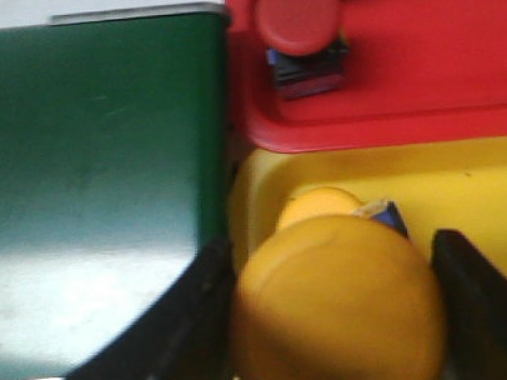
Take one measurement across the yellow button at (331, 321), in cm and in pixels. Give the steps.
True size ≈ 3.4 cm
Edges: (231, 321), (445, 321)
Size in the image = 445 - 231 = 214 px
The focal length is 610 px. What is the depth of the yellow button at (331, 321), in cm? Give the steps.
Depth = focal length * true size / size in the image = 610 * 3.4 / 214 = 9.7 cm
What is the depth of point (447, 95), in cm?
33.1
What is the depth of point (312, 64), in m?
0.297
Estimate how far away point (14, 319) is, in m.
0.249
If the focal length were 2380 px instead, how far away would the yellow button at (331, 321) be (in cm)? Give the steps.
Depth = focal length * true size / size in the image = 2380 * 3.4 / 214 = 37.8 cm
